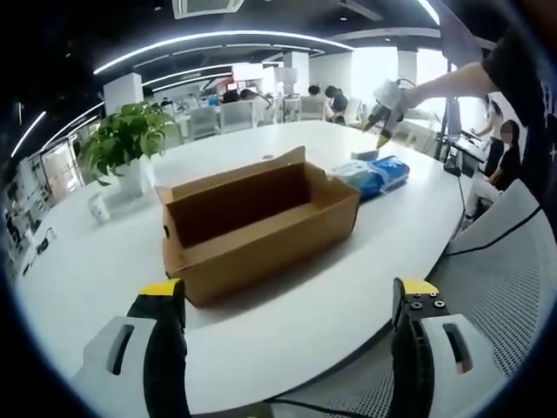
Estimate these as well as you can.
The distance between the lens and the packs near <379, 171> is 41.4 centimetres.
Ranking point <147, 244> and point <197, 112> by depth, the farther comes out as point <197, 112>.
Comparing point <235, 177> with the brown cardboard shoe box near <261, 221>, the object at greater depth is point <235, 177>.
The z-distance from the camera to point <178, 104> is 473.3 centimetres.
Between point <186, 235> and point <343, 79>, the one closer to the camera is point <186, 235>.
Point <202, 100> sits 487.7 centimetres from the camera.
